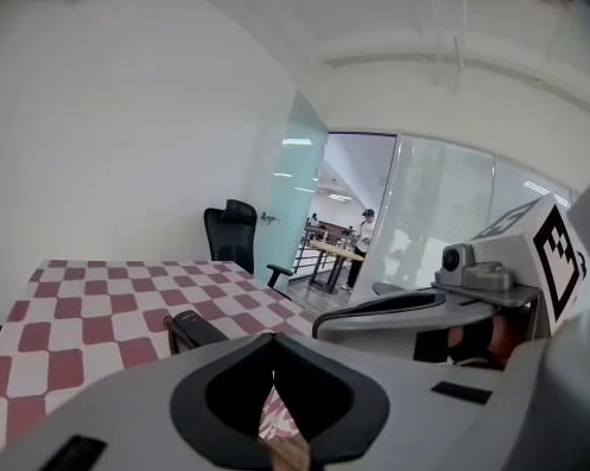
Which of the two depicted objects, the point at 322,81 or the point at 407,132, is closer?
the point at 407,132

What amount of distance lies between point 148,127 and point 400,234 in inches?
92.00

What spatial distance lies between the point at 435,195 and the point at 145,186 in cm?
252.4

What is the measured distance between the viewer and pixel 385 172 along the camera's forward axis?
222.1 centimetres

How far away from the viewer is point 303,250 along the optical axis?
3.249m

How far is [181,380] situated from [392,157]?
7.898ft

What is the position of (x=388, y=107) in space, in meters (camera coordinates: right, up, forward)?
(1.178, 1.564, 1.865)

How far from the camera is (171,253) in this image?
109.3 centimetres

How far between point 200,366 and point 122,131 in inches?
49.11

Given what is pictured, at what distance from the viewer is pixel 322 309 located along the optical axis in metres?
2.450

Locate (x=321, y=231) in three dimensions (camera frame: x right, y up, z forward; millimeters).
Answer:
(470, 65, 3234)

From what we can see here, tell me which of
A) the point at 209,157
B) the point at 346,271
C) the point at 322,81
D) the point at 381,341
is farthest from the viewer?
the point at 346,271

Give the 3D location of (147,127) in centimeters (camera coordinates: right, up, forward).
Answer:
(-83.3, 65.5, 75.8)

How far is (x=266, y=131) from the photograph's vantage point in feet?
4.939

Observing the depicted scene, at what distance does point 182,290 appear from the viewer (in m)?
0.467

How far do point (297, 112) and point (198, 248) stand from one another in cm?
167.8

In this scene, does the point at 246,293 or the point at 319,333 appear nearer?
the point at 319,333

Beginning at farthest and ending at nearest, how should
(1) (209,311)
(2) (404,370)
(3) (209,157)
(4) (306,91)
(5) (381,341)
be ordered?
(4) (306,91)
(3) (209,157)
(1) (209,311)
(5) (381,341)
(2) (404,370)

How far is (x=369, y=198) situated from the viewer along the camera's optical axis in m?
2.627

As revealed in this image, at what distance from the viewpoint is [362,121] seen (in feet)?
6.672

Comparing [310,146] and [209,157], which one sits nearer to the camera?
[209,157]

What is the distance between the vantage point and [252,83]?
1219mm

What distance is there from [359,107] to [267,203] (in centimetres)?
177.2
